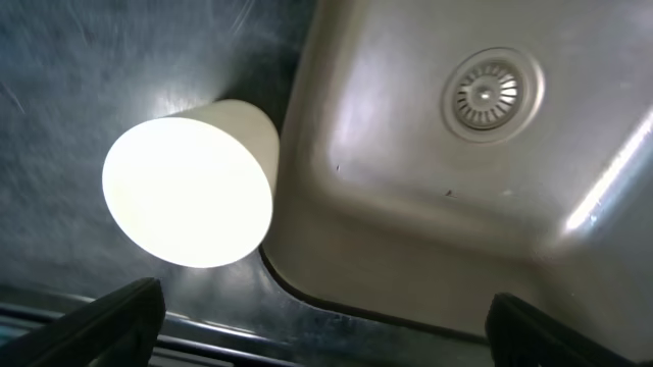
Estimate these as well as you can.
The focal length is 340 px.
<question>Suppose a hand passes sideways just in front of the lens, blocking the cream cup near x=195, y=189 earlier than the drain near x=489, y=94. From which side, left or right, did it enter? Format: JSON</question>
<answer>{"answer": "left"}</answer>
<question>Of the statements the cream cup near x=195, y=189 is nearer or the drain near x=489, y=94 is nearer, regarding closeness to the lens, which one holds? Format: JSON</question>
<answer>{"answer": "the cream cup is nearer"}</answer>
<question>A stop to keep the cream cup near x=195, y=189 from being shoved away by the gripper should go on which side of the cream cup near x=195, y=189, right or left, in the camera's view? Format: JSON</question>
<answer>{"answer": "left"}</answer>
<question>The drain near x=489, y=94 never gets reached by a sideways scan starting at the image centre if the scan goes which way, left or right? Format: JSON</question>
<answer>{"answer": "left"}</answer>
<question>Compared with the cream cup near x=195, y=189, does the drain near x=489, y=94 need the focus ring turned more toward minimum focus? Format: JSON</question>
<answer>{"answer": "no"}</answer>
